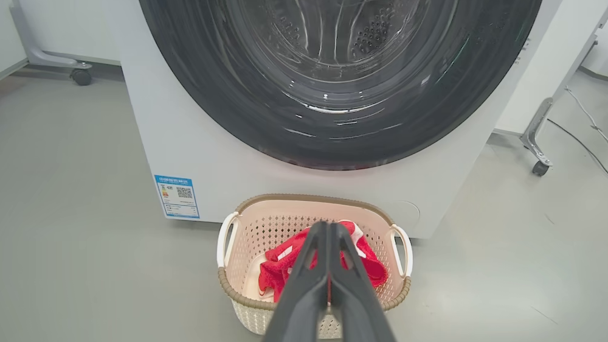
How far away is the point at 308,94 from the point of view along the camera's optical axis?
46.9cm

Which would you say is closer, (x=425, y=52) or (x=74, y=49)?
(x=425, y=52)

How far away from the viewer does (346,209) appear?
0.547m

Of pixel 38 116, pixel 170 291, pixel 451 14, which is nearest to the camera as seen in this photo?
pixel 451 14

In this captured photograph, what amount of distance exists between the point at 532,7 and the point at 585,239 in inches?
31.38

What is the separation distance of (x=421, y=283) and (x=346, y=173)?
28.0 centimetres

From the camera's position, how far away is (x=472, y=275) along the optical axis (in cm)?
61.2

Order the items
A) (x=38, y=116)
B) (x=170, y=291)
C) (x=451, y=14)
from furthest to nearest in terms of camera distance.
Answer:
(x=38, y=116) > (x=170, y=291) > (x=451, y=14)

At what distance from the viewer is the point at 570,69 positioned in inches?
35.36

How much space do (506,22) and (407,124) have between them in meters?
0.167

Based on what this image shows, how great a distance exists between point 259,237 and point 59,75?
1084 mm

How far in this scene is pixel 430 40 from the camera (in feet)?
1.334

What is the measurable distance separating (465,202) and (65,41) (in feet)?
4.483

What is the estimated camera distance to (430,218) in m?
0.599

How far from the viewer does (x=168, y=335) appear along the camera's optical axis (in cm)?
46.9

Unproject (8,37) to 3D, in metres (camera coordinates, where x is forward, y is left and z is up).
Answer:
(0.931, 0.872, 0.395)

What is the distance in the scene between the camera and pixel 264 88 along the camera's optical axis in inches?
17.35

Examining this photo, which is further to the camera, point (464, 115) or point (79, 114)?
point (79, 114)

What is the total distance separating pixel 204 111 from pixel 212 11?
129 mm

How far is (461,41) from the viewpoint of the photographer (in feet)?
1.191

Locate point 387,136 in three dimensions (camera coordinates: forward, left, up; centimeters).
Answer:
(43.3, -12.3, 5.0)

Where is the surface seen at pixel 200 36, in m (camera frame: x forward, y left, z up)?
(0.391, 0.128, 0.168)

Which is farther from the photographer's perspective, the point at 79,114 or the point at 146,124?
the point at 79,114
